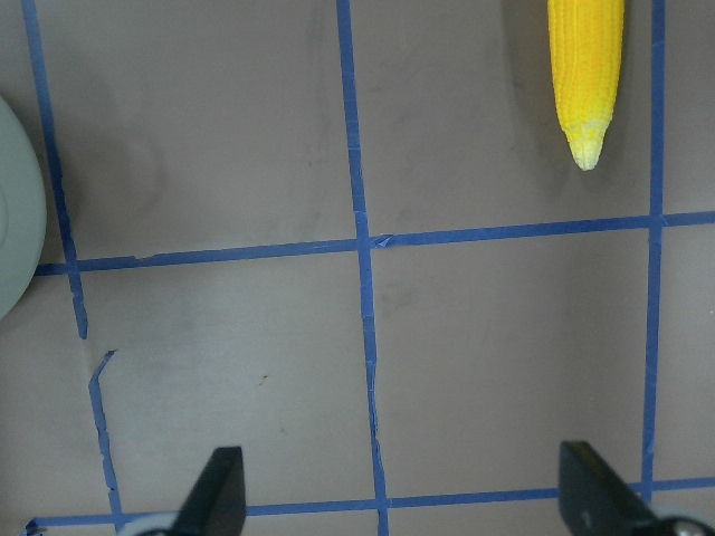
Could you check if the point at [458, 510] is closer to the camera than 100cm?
Yes.

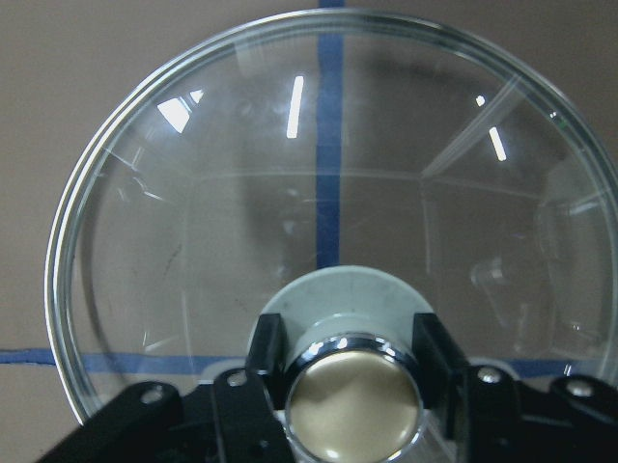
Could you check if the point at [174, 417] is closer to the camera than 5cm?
No.

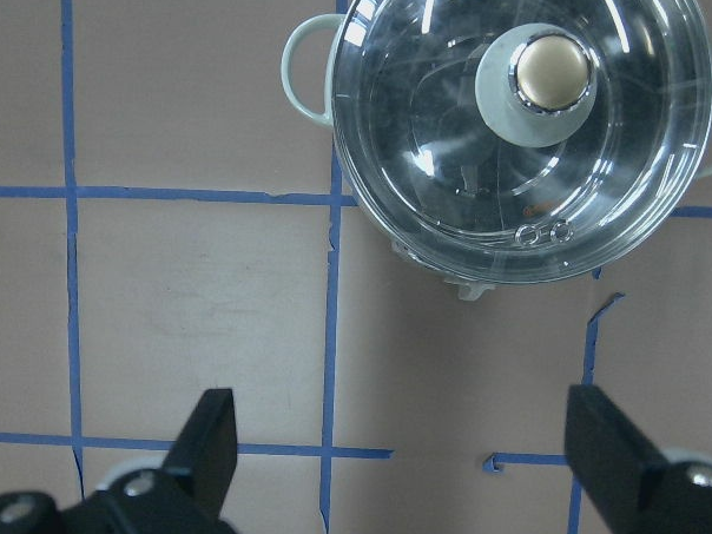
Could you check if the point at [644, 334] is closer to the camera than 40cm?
No.

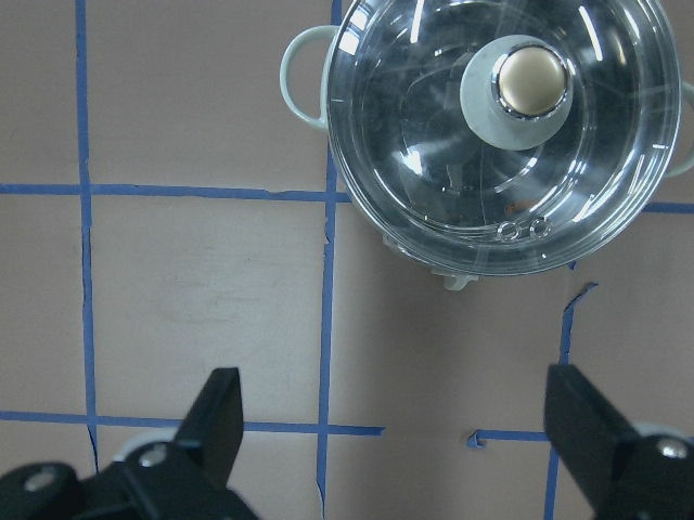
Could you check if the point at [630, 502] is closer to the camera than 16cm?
Yes.

